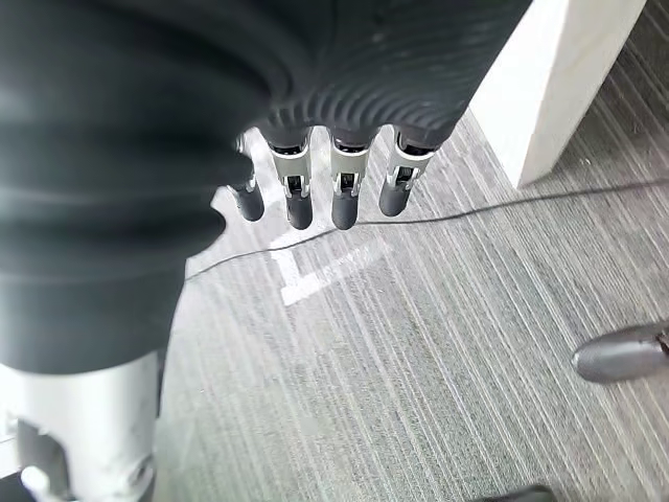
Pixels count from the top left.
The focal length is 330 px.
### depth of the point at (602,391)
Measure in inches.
about 19.6in

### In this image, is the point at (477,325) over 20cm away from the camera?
yes

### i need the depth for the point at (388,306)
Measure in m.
about 0.621m

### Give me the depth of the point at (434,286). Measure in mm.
about 595mm

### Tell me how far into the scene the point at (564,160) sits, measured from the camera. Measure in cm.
about 54.8cm

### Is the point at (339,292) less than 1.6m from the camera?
yes

